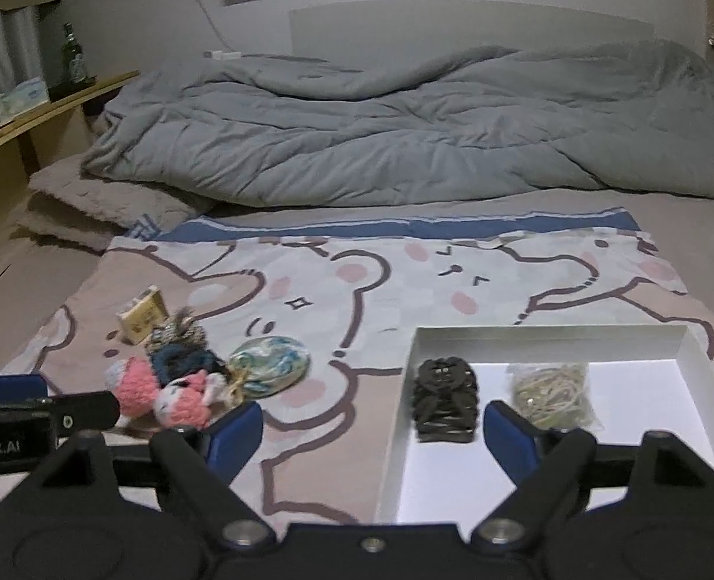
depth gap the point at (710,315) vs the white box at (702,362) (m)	0.07
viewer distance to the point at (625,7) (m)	0.96
